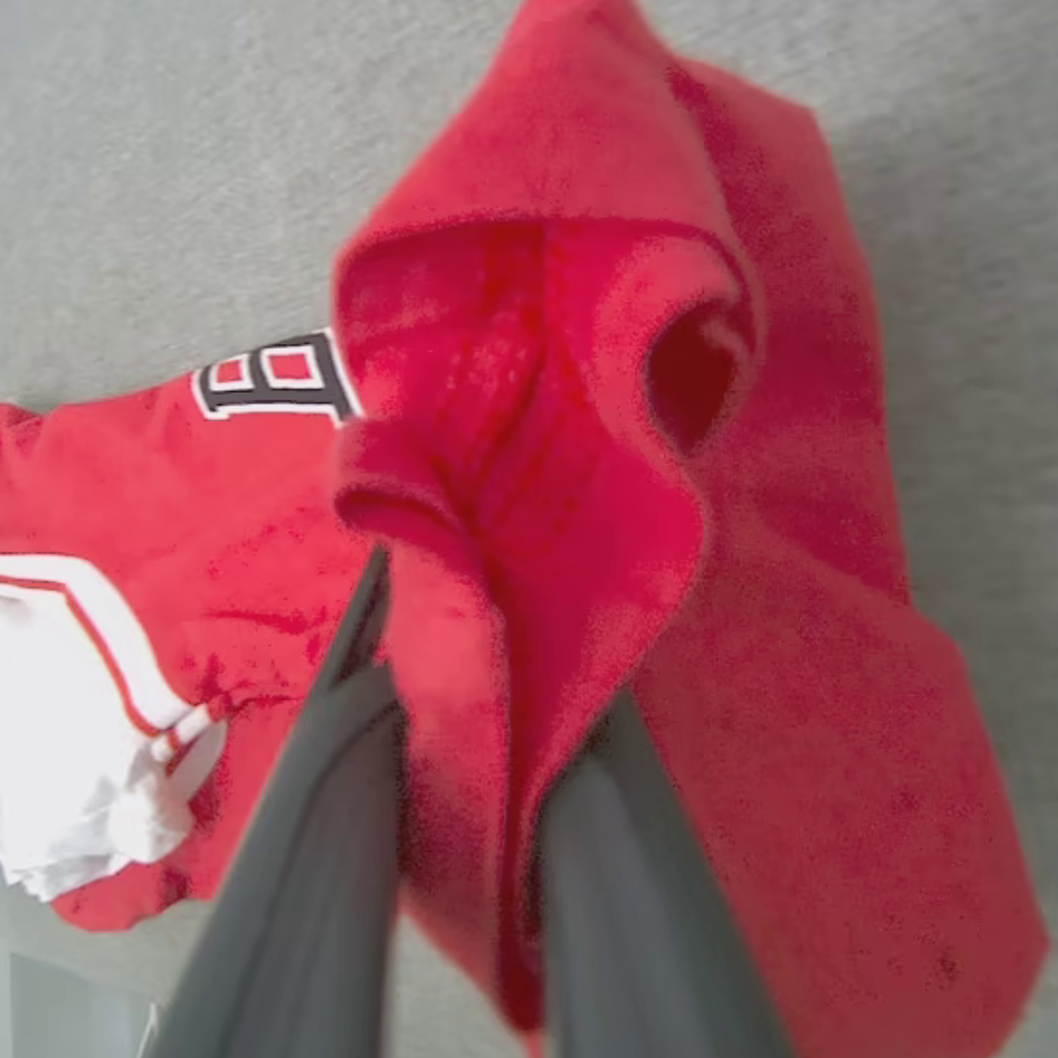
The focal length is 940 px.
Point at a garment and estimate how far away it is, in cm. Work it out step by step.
Position in the image: (172, 558)
Endpoints: (145, 391), (189, 895)
Size in pixels = √((189 - 145)² + (895 - 391)²) = 506 px
Physical size ≈ 15.9 cm
Distance from the camera = focal length · physical size / size in pixels = 940 · 15.9 / 506 = 29.5 cm
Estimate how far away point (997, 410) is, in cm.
14.8
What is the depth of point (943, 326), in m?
0.152
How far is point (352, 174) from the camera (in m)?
0.246
